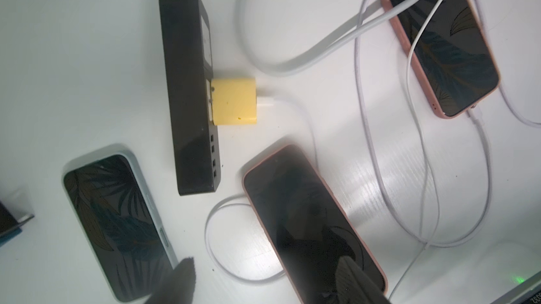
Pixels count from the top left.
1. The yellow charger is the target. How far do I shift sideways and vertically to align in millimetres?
The move is 29 millimetres left and 29 millimetres up.
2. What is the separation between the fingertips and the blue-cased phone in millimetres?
Estimated at 204 millimetres.
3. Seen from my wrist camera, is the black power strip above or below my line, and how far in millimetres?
40 millimetres up.
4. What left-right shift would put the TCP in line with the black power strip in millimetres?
About 64 millimetres left, I think.
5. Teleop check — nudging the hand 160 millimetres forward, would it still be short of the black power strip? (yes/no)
No.
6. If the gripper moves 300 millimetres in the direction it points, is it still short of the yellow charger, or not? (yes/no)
No.
